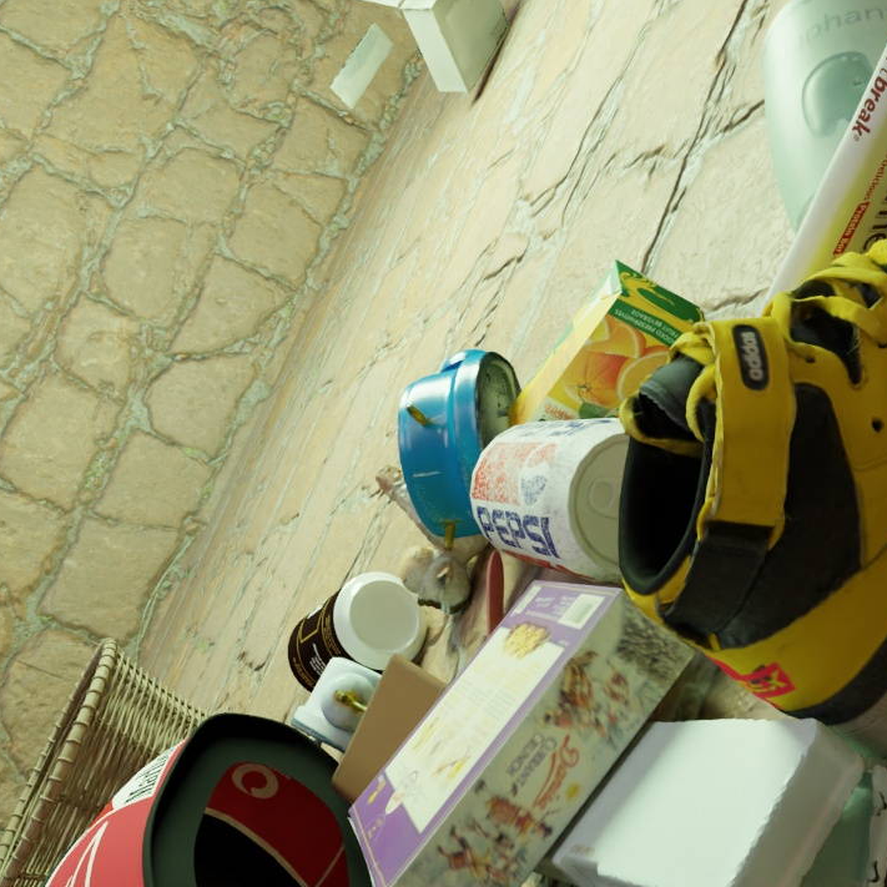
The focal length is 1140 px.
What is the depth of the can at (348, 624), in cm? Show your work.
Edge pixels: (287, 653), (422, 615)
Actual span ≈ 10.5 cm
Apparent span = sqrt((422 - 287)^2 + (653 - 615)^2) = 140 px
Depth = focal length * actual span / apparent span = 1140 * 10.5 / 140 = 85.5 cm
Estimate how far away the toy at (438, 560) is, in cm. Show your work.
Edge pixels: (375, 476), (476, 559)
Actual span ≈ 9.2 cm
Apparent span = sqrt((476 - 375)^2 + (559 - 476)^2) = 131 px
Depth = focal length * actual span / apparent span = 1140 * 9.2 / 131 = 80.1 cm
